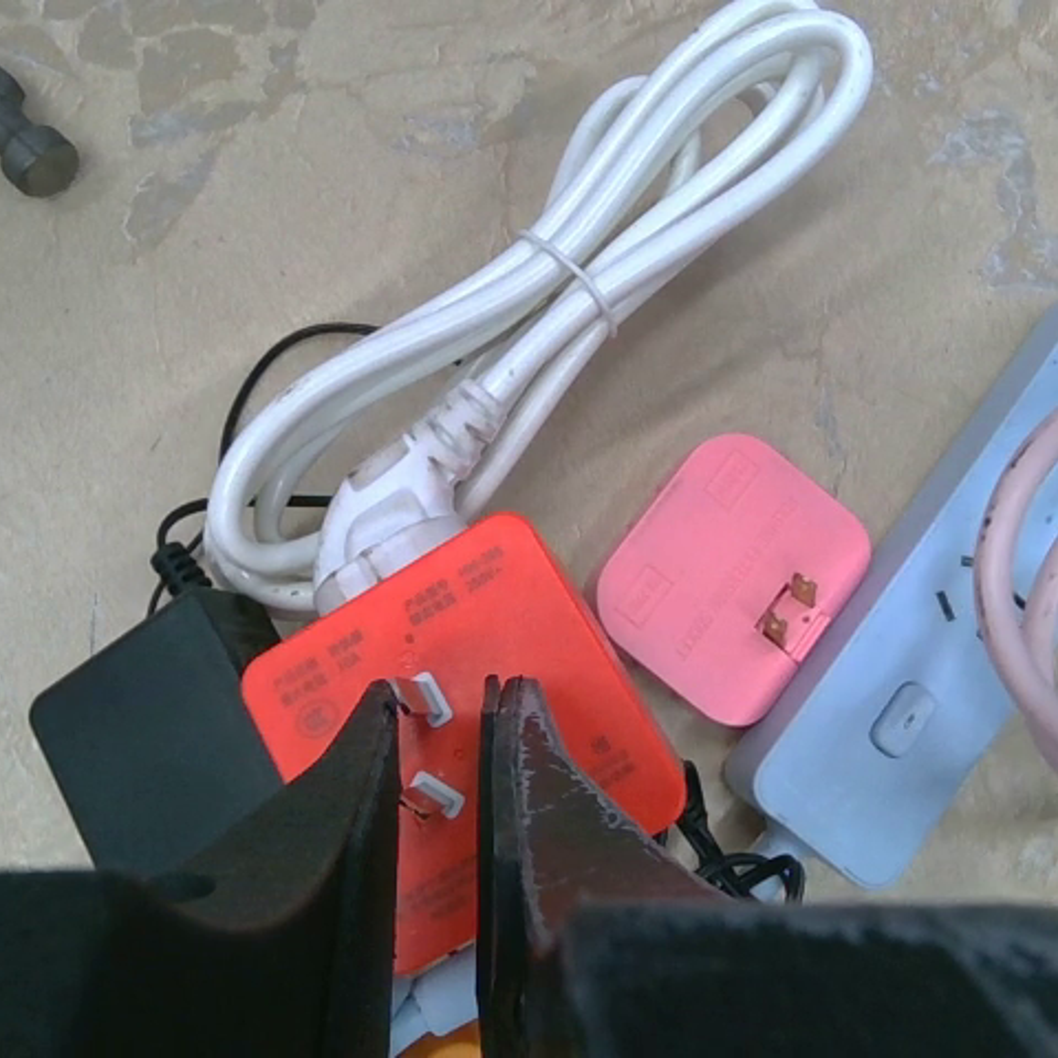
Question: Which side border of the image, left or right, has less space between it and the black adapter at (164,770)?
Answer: Left

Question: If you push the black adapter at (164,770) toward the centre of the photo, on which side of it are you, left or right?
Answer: Left

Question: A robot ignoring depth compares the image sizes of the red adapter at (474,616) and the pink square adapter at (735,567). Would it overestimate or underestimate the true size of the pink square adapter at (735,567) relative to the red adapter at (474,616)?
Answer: Underestimate

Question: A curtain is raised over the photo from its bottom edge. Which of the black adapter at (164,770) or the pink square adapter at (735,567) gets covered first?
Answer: The black adapter

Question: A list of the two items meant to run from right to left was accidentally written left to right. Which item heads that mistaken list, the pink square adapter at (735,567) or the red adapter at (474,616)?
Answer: The red adapter

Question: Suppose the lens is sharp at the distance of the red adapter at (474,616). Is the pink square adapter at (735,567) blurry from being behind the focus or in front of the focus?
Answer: Behind the focus

